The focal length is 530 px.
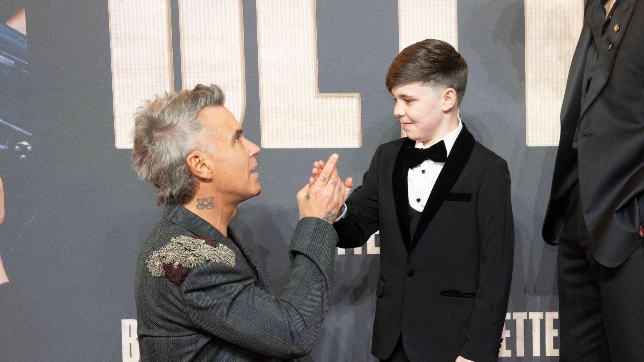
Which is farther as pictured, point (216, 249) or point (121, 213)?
point (121, 213)

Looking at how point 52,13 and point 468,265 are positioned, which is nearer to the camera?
point 468,265

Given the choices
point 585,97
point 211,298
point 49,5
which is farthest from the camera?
point 49,5

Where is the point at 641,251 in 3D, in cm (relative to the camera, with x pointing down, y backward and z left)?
(20, -147, -89)

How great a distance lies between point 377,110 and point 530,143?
0.70 metres

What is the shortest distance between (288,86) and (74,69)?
3.12ft

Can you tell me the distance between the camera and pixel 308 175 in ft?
7.84

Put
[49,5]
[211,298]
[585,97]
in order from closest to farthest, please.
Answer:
[211,298] < [585,97] < [49,5]

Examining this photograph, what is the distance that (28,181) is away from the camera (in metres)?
2.37

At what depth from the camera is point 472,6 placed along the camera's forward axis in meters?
2.34

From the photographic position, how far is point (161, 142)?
1427 millimetres

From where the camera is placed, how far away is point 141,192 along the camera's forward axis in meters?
2.40

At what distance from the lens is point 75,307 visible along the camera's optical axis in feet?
7.88

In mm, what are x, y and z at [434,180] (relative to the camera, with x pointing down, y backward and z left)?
(-3, -1786, -380)

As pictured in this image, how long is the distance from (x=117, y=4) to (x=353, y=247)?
149cm

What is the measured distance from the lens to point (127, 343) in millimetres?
2414

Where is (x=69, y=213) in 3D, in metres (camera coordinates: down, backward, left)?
(0.15, -2.37, 1.13)

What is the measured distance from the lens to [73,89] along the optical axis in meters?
2.35

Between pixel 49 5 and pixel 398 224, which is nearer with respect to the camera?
pixel 398 224

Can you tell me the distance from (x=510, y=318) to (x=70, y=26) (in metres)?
2.37

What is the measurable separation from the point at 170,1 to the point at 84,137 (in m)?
0.72

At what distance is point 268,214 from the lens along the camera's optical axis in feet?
7.91

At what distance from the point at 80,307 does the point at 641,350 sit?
220 cm
